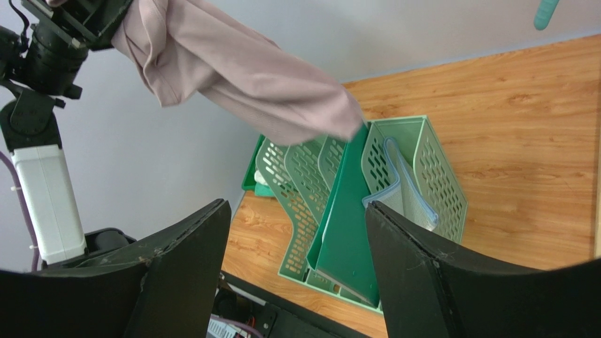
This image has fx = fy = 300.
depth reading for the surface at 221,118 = 105.0 centimeters.
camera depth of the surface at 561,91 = 59.9 centimeters.
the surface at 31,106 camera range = 39.1 centimeters.
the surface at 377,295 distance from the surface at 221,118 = 77.5 centimeters.
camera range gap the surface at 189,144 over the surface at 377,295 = 45.7 centimeters.
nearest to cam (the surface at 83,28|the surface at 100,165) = The surface at 83,28.
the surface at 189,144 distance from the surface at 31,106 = 57.4 centimeters.
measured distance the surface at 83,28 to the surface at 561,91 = 82.2 centimeters.
